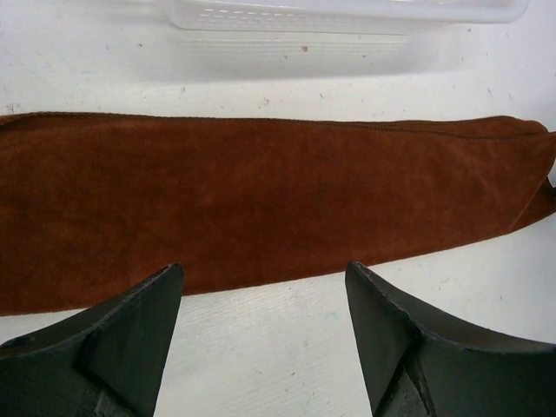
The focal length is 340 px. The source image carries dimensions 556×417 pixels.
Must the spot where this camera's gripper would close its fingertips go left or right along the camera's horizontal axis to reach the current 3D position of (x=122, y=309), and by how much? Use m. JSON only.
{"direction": "left", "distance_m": 0.036}

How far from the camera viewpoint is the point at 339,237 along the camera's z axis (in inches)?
12.99

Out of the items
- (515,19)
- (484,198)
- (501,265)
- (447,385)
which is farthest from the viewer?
(501,265)

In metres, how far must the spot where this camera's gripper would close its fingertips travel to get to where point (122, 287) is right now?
0.157

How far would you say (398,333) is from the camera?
0.284 feet

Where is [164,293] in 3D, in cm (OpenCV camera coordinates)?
(-4.3, 3.0, 12.2)

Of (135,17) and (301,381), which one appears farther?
(301,381)

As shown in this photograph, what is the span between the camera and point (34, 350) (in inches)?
2.44

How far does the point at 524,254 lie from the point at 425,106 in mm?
258

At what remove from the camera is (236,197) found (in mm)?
290

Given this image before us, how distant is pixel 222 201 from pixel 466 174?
0.298 m

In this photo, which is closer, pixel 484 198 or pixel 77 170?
pixel 77 170

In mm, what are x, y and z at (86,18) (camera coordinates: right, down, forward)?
(-149, -146, 254)

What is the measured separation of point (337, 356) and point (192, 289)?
163mm

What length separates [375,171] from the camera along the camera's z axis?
34.9 cm

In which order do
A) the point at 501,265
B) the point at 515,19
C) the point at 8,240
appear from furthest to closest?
the point at 501,265 → the point at 515,19 → the point at 8,240

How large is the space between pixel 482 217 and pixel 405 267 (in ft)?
0.424

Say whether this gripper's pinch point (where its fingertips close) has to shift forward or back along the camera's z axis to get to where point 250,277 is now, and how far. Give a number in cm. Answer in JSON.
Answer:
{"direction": "forward", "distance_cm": 14.9}

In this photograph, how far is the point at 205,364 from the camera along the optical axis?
283 mm

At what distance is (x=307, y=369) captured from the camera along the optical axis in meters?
0.322

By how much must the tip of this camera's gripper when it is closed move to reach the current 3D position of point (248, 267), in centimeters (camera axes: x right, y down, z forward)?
(-2.3, 2.4, 14.7)

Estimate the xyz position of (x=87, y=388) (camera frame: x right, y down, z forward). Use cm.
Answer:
(-4.3, 3.8, 7.3)

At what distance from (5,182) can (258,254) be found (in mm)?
189

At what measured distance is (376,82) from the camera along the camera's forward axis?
0.365 meters

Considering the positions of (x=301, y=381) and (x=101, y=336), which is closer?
(x=101, y=336)

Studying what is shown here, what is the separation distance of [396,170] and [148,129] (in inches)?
9.74

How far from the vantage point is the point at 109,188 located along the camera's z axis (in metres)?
0.250
